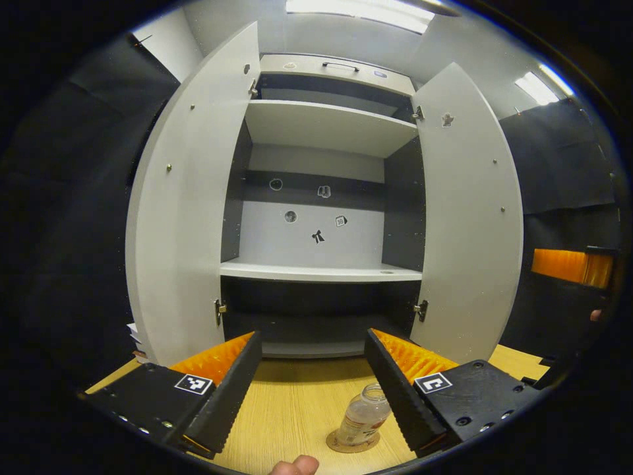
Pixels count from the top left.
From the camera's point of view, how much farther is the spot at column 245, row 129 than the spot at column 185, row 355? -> The depth of the spot at column 245, row 129 exceeds that of the spot at column 185, row 355 by 31.4 cm.
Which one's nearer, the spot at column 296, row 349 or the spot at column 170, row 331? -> Of the spot at column 170, row 331 and the spot at column 296, row 349, the one nearer the lens is the spot at column 170, row 331.
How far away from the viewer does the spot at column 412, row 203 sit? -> From where the picture was taken, the spot at column 412, row 203 is about 52.5 cm away.
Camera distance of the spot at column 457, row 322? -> The camera is separated from the spot at column 457, row 322 by 30.4 cm.
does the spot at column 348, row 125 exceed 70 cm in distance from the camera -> no
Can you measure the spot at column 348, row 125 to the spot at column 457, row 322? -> The vector from the spot at column 348, row 125 to the spot at column 457, row 322 has a length of 59.4 cm.
